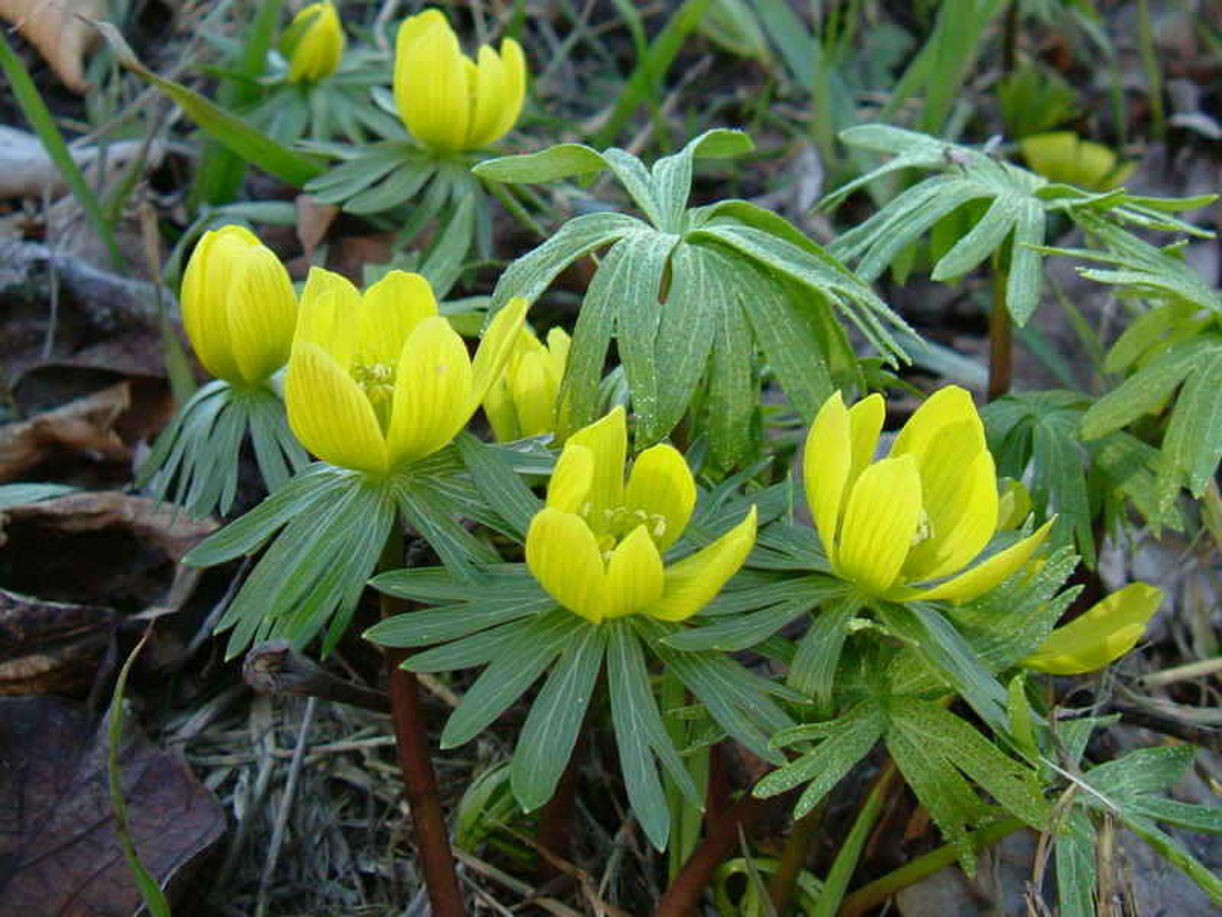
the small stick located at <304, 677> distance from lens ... 220 mm
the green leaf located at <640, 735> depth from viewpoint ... 200 mm
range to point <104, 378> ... 325 mm
